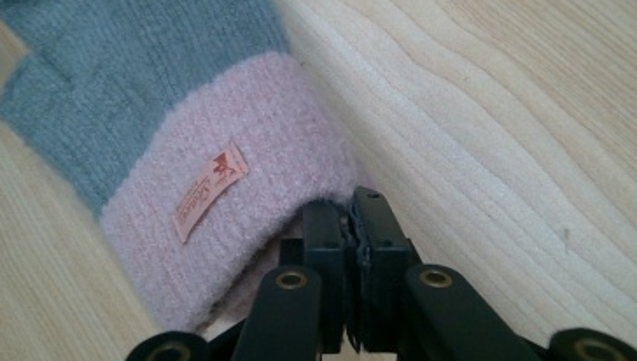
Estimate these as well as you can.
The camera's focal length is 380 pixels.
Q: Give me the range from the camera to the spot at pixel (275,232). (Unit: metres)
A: The spot at pixel (275,232) sits about 0.104 m away.
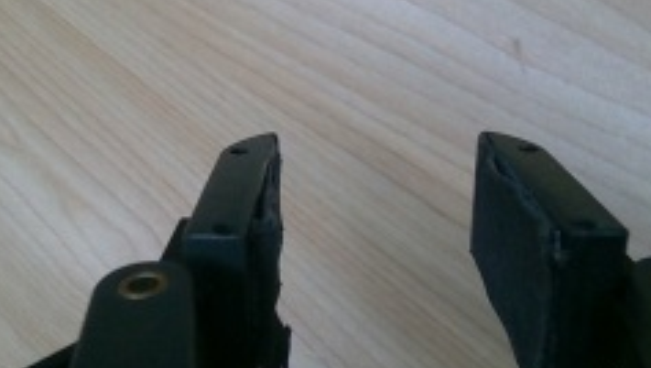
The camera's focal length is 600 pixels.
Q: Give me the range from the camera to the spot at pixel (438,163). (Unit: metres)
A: The spot at pixel (438,163) sits about 0.150 m away.
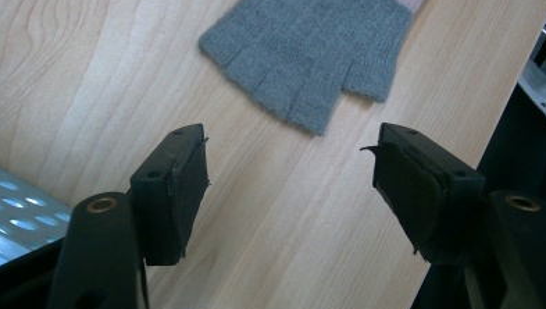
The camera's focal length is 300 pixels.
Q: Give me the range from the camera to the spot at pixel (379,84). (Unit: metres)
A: The spot at pixel (379,84) sits about 0.199 m away.
